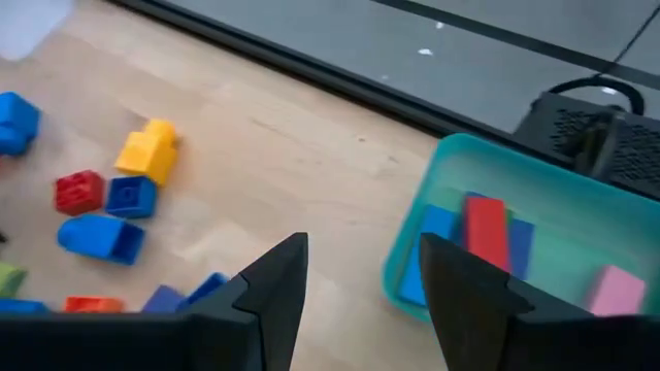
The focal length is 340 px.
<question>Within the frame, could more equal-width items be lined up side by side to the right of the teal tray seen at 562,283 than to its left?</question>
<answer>No.</answer>
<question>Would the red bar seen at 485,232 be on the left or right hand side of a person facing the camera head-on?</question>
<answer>Left.</answer>
